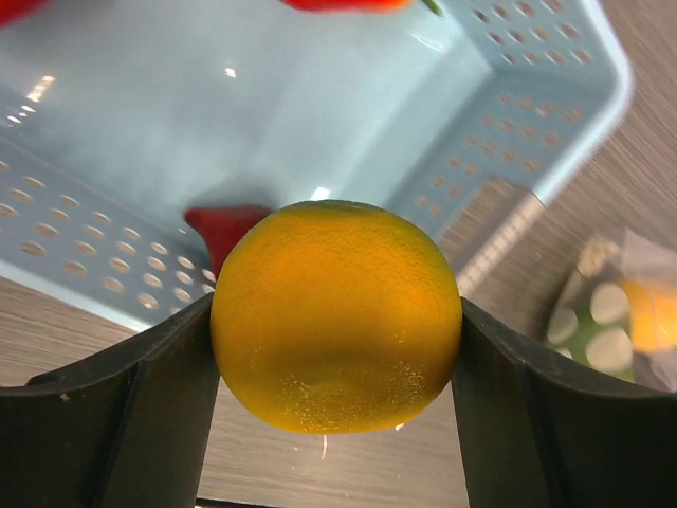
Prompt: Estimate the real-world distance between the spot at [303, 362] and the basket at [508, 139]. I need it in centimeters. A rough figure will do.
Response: about 17 cm

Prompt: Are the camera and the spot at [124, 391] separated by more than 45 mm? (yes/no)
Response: yes

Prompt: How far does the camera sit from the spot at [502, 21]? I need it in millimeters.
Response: about 206 mm

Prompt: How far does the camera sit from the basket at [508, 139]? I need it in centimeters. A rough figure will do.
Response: about 21 cm

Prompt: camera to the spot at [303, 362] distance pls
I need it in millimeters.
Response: about 104 mm

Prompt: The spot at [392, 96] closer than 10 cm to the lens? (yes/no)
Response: no

